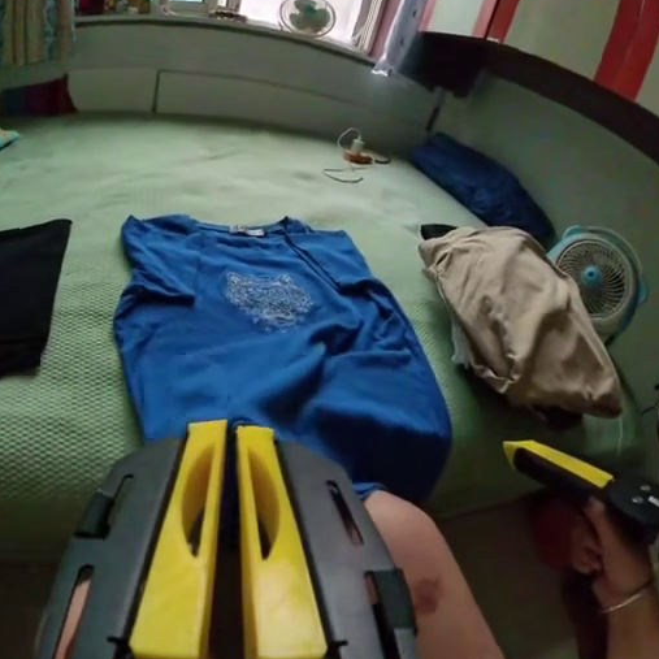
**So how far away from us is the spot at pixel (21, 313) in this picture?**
About 43.0cm.

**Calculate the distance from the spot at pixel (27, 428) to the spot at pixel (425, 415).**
About 57.4cm.

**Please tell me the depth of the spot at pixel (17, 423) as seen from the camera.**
About 32.7cm.

